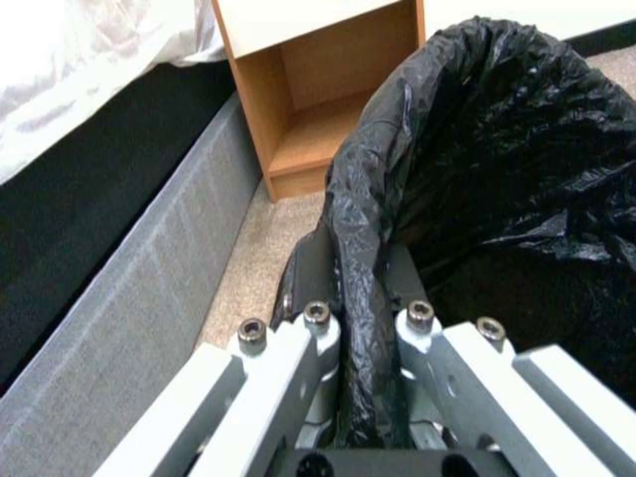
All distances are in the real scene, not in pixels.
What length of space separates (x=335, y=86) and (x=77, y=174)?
0.737m

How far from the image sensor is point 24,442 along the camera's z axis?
0.331m

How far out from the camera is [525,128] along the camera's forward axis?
0.561ft

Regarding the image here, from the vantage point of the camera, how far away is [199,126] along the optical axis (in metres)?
0.729

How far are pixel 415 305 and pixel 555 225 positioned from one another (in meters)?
0.147

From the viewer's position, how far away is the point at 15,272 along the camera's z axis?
0.366 metres

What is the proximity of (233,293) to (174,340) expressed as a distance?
14.0 cm

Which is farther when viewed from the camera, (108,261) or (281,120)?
(281,120)

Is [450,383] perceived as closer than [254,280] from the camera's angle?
Yes

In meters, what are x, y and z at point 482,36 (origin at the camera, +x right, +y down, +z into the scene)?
(0.078, -0.071, 0.152)

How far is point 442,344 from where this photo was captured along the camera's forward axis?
0.263 ft

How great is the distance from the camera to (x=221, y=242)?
69.6 centimetres

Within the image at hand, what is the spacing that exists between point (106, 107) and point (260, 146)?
1.123ft

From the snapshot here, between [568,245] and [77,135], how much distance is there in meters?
0.549

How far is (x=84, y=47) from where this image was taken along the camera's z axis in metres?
0.407

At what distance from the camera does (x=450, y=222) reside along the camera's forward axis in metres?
0.190

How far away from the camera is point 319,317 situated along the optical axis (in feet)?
0.297

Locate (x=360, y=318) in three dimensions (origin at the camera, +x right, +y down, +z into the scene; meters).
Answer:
(0.012, 0.017, 0.092)

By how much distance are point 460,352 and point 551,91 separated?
143 millimetres

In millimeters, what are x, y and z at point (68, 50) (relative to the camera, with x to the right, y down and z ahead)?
(-299, -168, 386)

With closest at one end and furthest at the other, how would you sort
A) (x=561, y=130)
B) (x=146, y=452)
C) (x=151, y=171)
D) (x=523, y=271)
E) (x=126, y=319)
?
(x=146, y=452) < (x=561, y=130) < (x=523, y=271) < (x=126, y=319) < (x=151, y=171)

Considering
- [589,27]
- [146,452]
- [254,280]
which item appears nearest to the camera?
[146,452]

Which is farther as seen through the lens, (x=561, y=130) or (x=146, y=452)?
(x=561, y=130)
